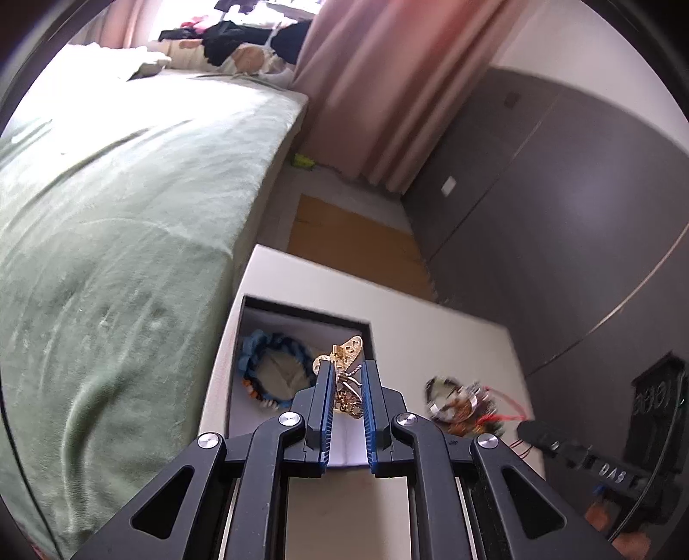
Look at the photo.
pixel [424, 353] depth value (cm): 30
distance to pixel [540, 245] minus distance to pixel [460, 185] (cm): -44
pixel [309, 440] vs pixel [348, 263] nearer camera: pixel [309, 440]
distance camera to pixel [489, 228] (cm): 90
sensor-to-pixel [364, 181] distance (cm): 157
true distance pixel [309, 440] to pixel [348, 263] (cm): 99
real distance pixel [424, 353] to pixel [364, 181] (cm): 150
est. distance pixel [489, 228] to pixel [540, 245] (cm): 26
